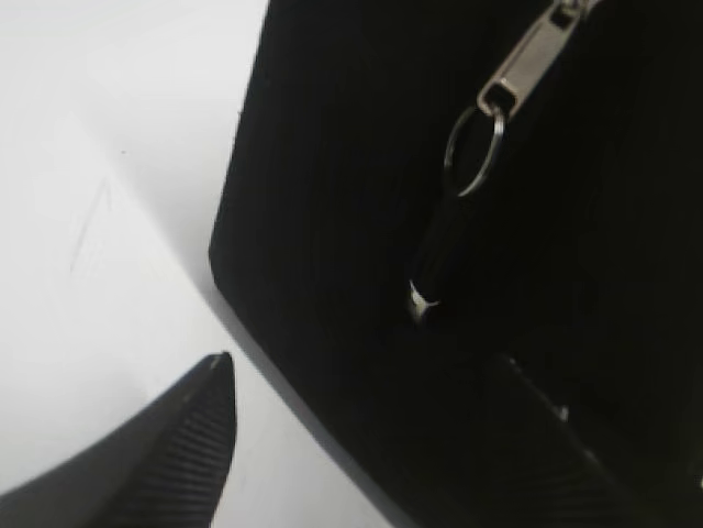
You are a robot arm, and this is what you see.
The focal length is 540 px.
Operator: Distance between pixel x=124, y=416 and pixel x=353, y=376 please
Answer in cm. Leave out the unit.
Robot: 7.3
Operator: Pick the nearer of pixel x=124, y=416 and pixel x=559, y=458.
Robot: pixel x=559, y=458
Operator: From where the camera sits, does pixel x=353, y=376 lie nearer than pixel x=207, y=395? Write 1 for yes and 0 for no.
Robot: 0
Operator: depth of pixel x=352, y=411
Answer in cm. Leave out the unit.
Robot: 17.2
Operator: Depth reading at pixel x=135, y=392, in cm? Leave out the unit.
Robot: 17.6
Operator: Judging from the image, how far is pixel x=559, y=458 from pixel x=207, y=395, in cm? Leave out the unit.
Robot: 6.0
